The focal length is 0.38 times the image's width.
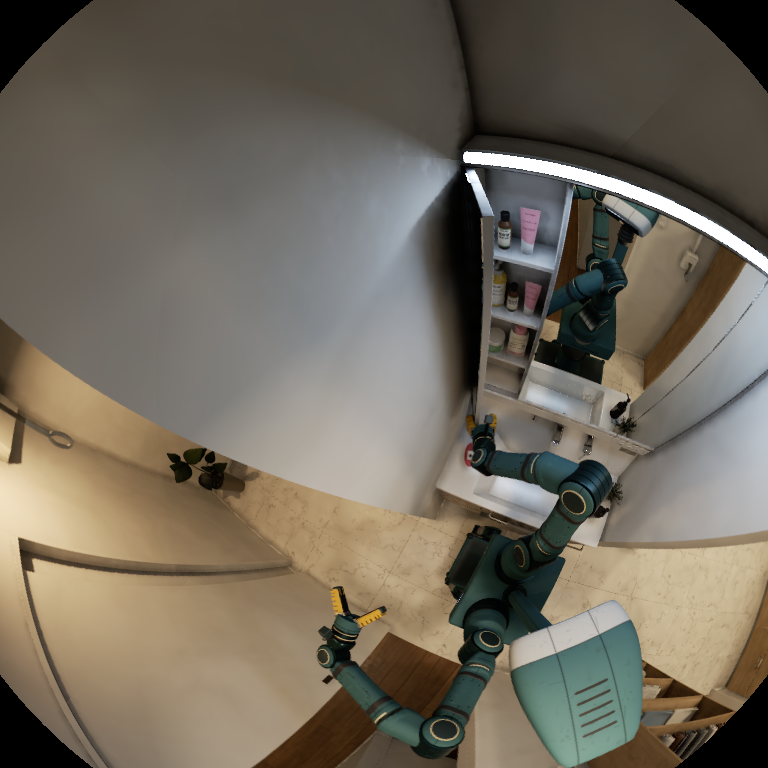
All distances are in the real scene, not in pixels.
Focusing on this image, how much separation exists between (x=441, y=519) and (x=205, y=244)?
2055 mm

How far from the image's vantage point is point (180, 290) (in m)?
0.130

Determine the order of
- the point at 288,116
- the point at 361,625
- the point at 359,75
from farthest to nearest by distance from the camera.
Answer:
the point at 361,625, the point at 359,75, the point at 288,116

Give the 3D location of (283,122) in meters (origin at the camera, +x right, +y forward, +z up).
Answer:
(-0.068, 0.131, 0.177)

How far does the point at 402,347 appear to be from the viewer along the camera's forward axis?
0.421 meters

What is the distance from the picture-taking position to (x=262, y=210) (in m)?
0.156

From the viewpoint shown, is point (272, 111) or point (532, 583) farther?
point (532, 583)

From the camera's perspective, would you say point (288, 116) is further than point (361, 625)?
No

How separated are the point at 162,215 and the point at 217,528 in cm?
221.7

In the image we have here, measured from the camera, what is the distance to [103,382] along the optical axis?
102 millimetres

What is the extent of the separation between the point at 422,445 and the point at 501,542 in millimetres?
527

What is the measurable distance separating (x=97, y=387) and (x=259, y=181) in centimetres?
15.6

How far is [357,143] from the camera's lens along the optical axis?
0.640 feet

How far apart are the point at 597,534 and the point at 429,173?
1381mm

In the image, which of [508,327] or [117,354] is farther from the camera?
[508,327]

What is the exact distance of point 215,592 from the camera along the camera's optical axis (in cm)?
97.9

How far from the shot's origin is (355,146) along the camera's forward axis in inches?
7.68

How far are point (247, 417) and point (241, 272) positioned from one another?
10.9cm

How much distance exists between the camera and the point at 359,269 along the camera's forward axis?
10.65 inches

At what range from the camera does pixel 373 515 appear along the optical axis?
1.970m

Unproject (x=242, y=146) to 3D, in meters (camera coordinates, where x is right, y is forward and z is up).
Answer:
(-0.086, 0.120, 0.144)

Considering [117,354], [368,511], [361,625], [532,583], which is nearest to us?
[117,354]

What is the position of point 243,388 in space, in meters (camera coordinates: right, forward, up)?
(-0.103, 0.197, -0.003)
